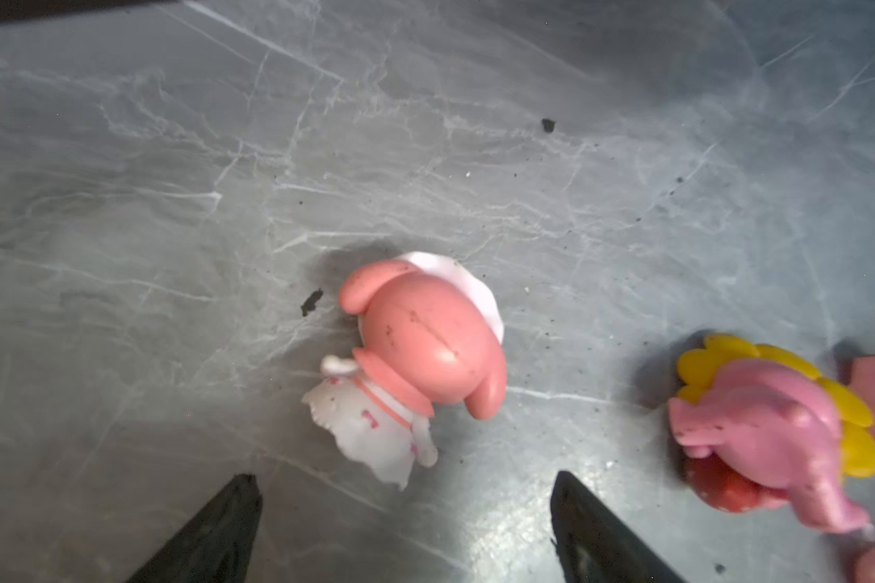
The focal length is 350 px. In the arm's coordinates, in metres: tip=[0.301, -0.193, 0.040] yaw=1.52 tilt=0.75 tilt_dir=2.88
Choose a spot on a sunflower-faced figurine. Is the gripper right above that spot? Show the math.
Sunflower-faced figurine: pixel (773, 430)
Where the gripper would land: (400, 494)
Gap right in the image ≈ 0.115 m
Gap up in the image ≈ 0.014 m
Image right, in the arm's axes = (cos(yaw), sin(yaw)) = (cos(1.52), sin(1.52)) = (0.051, 0.999)
Image up, in the arm's axes = (-sin(yaw), cos(yaw)) = (-0.999, 0.051)
Move = gap right · image right + gap up · image up = 0.115 · (0.051, 0.999) + 0.014 · (-0.999, 0.051) = (-0.008, 0.116) m
Target = tip + move = (0.301, -0.193) + (-0.008, 0.116) = (0.293, -0.077) m
Length of the move = √((-0.008)² + 0.116²) = 0.116 m
Lined up (within 0.02 m)? 0.116 ≥ 0.02, so no
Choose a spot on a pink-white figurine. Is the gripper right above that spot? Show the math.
Pink-white figurine: pixel (420, 354)
Where the gripper would land: (400, 494)
Gap right in the image ≈ 0.004 m
Gap up in the image ≈ 0.035 m
Image right, in the arm's axes = (cos(yaw), sin(yaw)) = (cos(1.52), sin(1.52)) = (0.051, 0.999)
Image up, in the arm's axes = (-sin(yaw), cos(yaw)) = (-0.999, 0.051)
Move = gap right · image right + gap up · image up = 0.004 · (0.051, 0.999) + 0.035 · (-0.999, 0.051) = (-0.035, 0.006) m
Target = tip + move = (0.301, -0.193) + (-0.035, 0.006) = (0.266, -0.187) m
Length of the move = √((-0.035)² + 0.006²) = 0.036 m
Lined up (within 0.02 m)? 0.036 ≥ 0.02, so no
